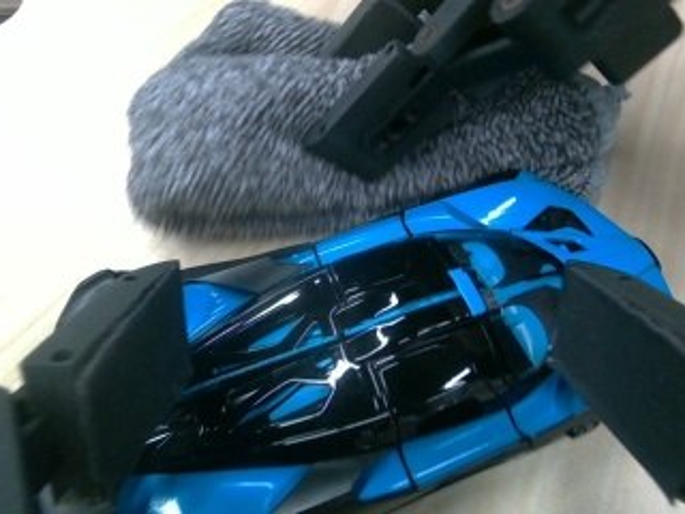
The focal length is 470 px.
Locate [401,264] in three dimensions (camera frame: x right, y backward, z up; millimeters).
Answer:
(14, -108, -2)

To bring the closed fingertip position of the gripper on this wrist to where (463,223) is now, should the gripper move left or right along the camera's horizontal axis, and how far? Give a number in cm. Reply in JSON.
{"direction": "right", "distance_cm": 2.3}

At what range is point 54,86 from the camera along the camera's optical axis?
185 mm

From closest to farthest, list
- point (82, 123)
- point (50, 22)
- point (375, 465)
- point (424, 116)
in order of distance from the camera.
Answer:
point (375, 465) → point (424, 116) → point (82, 123) → point (50, 22)

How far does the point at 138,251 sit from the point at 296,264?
6.4 centimetres

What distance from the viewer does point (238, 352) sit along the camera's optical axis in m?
0.089

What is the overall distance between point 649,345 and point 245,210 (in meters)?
0.093

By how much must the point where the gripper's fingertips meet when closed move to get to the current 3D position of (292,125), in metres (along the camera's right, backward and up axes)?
(-0.019, -0.007, 0.042)

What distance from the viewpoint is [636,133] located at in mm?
176

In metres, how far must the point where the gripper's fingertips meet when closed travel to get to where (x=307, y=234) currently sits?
0.030

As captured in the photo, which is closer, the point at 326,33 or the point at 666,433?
the point at 666,433

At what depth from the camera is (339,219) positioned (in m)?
0.131

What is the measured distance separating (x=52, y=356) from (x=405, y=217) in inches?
3.06

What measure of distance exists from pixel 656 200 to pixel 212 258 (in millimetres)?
148

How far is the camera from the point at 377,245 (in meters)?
0.114

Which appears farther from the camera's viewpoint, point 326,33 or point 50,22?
point 50,22

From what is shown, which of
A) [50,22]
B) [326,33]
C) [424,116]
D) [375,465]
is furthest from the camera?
[50,22]

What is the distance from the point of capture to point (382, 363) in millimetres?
94

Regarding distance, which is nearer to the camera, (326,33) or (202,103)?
(202,103)

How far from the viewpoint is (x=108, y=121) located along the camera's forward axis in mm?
175

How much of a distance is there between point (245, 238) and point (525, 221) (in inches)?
3.12

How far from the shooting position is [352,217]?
131 mm

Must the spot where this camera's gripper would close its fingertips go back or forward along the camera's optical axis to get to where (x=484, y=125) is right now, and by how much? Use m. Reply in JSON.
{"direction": "forward", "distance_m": 0.021}

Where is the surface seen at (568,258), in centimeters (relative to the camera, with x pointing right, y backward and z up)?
(5.0, -10.4, 0.0)

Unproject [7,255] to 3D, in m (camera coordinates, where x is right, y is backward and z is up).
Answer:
(-0.107, -0.143, 0.000)

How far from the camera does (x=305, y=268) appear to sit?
0.109 m

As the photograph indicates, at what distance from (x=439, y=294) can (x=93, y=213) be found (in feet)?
0.390
